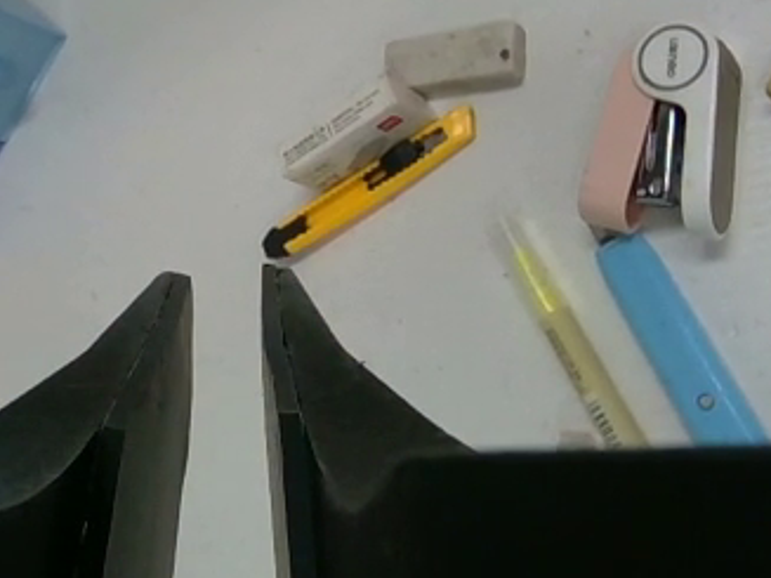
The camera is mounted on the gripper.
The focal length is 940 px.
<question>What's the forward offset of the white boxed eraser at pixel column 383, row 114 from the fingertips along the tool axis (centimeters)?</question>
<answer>Roughly 15.4 cm</answer>
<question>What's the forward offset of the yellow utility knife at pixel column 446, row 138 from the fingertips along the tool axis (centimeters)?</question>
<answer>Roughly 15.3 cm</answer>
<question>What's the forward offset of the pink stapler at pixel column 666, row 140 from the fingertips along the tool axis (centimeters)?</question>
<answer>Roughly 10.7 cm</answer>
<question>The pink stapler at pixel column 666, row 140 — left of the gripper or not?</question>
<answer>No</answer>
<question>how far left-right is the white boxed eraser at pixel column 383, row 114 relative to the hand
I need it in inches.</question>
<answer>Right: 2.0 in</answer>
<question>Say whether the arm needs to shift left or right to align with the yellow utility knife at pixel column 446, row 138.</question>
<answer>Right</answer>
